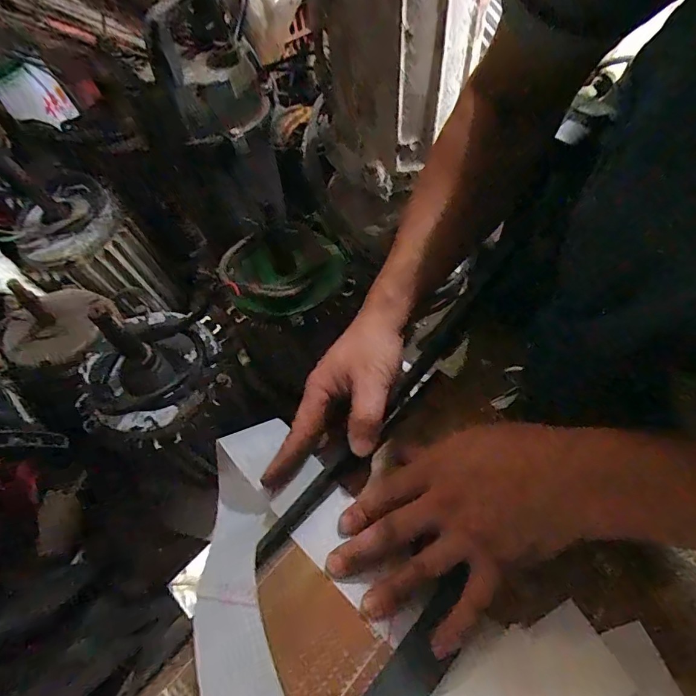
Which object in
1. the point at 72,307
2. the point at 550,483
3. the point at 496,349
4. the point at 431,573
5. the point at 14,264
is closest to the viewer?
the point at 550,483

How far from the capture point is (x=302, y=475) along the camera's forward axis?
1.115 feet

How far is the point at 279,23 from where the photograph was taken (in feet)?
2.590

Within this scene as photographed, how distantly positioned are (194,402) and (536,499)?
0.968 feet

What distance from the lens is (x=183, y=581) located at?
34.7 centimetres

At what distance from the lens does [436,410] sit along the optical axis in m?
0.355

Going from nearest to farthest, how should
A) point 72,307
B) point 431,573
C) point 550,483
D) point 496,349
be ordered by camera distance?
point 550,483
point 431,573
point 496,349
point 72,307

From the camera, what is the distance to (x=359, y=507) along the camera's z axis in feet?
1.017

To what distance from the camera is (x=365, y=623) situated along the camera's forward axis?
28.2cm

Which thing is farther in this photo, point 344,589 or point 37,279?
point 37,279

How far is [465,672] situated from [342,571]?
0.091 m

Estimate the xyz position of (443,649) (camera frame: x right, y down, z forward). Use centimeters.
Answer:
(5.7, 17.9, 26.1)

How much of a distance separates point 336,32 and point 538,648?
1.788 ft

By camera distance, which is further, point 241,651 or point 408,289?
point 408,289

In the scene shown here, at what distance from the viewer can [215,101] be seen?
1.478 ft

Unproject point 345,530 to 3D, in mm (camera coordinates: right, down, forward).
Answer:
(-2, 130, 312)

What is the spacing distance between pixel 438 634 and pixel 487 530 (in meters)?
0.071

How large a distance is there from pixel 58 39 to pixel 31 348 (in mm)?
550

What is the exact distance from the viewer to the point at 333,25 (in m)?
0.441

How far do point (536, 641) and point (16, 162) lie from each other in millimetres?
784

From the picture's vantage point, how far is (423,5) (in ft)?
1.230

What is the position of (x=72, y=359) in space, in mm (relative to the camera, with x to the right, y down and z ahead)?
(-294, 12, 471)

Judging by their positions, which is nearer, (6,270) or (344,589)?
(344,589)
